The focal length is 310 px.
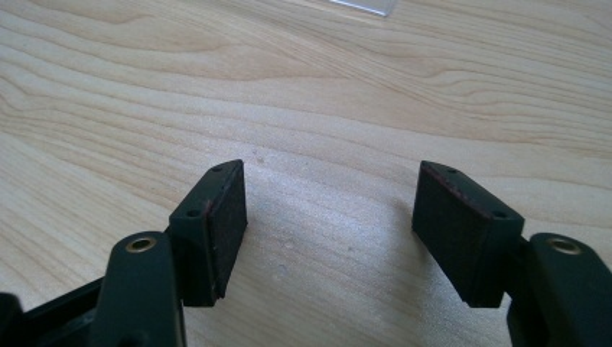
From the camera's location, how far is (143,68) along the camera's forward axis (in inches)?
5.65

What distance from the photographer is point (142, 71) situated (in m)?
0.14

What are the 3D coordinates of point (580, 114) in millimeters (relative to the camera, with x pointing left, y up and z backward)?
(-117, 25, -133)

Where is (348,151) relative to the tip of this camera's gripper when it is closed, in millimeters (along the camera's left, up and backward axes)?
(-8, 15, -11)

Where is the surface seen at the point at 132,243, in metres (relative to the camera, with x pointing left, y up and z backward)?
(0.035, -0.014, -0.062)

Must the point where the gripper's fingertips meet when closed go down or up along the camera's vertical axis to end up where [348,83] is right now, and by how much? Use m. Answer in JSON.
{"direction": "up", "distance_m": 0.047}

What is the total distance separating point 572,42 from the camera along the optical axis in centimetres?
15.4

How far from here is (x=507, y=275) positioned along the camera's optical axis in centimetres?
6.6

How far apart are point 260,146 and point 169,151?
0.04 meters

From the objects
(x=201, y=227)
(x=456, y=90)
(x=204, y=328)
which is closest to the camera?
(x=201, y=227)

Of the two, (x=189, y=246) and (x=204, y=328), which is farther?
(x=204, y=328)

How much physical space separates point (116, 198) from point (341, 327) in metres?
0.09

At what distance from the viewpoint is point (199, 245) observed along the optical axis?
0.212 ft

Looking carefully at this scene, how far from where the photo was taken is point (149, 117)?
0.13 m

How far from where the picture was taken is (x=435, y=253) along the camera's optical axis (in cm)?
8.6

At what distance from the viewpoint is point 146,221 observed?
10.9cm

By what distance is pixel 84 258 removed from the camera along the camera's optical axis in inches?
4.06

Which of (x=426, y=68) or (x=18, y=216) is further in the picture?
(x=426, y=68)

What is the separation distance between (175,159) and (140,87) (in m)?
0.04

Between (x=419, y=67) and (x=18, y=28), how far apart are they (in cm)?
19.8

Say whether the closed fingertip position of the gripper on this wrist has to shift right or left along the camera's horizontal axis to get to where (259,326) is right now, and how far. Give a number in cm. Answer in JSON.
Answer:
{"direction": "left", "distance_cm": 2.3}

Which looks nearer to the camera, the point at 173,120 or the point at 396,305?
the point at 396,305

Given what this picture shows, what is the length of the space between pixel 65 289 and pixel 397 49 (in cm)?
16.2

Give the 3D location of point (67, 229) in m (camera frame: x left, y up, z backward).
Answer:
(0.082, -0.019, -0.108)

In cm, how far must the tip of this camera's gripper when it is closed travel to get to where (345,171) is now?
1.2

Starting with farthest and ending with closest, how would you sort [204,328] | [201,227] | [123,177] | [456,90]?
[456,90]
[123,177]
[204,328]
[201,227]
